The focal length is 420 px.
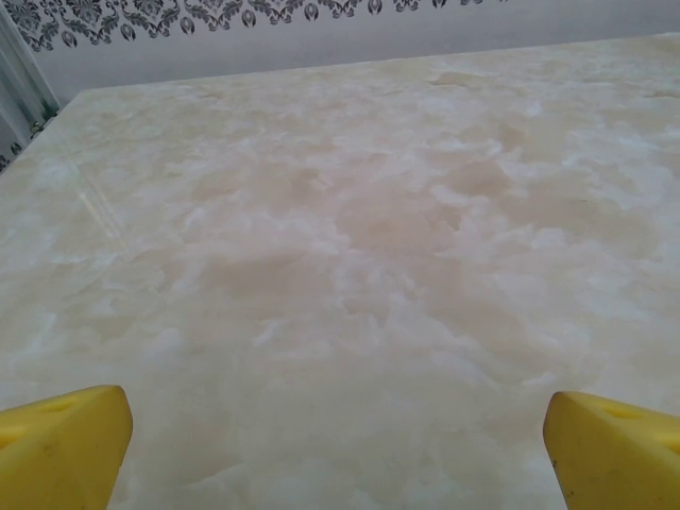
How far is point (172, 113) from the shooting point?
367mm

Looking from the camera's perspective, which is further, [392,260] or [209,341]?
[392,260]

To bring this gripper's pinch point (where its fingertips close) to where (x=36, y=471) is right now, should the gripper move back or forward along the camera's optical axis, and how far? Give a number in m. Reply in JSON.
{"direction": "back", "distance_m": 0.028}

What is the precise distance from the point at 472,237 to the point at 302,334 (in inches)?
4.17

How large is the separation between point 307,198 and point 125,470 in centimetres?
17.2

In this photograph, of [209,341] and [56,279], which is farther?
[56,279]

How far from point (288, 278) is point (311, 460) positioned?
0.092 m

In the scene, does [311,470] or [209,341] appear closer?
[311,470]

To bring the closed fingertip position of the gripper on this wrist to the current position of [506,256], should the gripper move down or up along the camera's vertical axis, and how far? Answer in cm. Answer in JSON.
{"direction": "up", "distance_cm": 3.5}

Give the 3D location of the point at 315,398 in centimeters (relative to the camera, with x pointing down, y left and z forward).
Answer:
(5.8, 0.7, 17.1)

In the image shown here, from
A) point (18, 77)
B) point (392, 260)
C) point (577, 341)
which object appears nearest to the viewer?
point (577, 341)

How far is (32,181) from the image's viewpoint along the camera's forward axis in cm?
31.3

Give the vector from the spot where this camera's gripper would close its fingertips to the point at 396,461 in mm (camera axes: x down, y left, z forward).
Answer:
(40, -22, 57)

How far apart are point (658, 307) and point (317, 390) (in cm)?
15.6

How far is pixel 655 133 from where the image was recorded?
10.89 inches

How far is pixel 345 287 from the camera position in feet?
0.692

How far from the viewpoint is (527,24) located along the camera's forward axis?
39.7cm

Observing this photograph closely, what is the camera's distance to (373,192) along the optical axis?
0.261m

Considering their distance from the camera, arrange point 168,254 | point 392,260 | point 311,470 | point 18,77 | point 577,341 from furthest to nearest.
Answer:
point 18,77, point 168,254, point 392,260, point 577,341, point 311,470

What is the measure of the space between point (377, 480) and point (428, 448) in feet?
0.072

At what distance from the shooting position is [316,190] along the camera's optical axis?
0.880 ft

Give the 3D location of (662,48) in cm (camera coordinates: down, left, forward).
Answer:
(-18.4, -28.8, 36.2)

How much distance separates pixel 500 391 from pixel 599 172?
0.168 m

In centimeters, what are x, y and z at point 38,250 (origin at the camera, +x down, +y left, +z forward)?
(-0.5, 18.2, 25.5)

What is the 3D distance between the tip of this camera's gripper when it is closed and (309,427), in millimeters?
77

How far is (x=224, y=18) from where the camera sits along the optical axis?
39.5 cm

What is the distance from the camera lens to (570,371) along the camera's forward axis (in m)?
0.169
